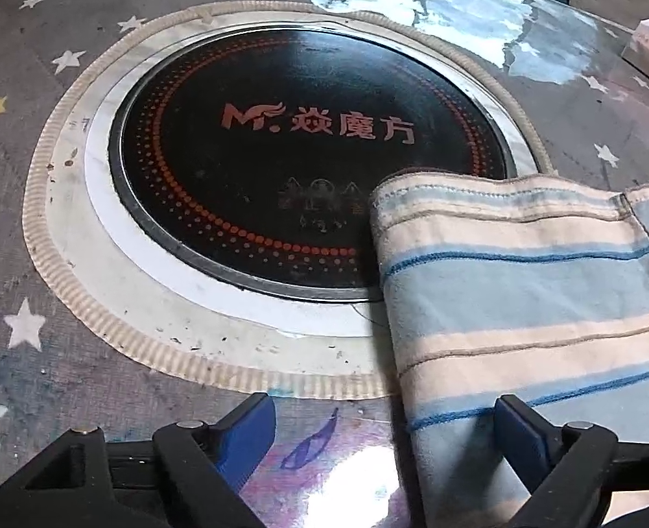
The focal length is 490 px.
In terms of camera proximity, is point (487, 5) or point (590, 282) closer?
point (590, 282)

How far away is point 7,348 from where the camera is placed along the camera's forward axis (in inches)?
6.49

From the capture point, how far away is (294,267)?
21.1cm

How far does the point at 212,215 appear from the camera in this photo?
22.3 centimetres

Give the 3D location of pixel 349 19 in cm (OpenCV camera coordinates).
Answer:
(1.5, -19.7, 35.4)

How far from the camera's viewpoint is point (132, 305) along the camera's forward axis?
18.7cm

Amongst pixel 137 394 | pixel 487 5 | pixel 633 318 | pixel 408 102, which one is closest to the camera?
pixel 137 394

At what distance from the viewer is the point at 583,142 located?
30.6 cm

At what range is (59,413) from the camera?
15.5 cm

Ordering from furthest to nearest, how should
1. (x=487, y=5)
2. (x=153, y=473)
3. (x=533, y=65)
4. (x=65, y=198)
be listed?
(x=487, y=5)
(x=533, y=65)
(x=65, y=198)
(x=153, y=473)

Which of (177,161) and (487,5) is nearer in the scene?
(177,161)

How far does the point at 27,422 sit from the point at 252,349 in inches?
3.75

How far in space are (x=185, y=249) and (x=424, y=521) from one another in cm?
14.8

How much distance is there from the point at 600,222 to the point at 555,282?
0.053 metres

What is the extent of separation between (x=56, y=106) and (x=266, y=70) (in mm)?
136

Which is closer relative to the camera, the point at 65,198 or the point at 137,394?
the point at 137,394

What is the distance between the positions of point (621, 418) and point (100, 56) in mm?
362

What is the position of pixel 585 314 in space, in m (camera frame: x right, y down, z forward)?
(0.112, 0.021, 0.186)

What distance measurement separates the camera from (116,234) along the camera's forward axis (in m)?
0.207

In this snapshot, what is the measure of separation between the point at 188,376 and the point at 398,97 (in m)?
0.219

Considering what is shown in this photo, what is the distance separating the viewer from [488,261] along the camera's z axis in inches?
7.59

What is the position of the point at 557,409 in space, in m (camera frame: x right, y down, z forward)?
(0.086, 0.054, 0.159)

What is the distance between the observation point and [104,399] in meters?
0.161
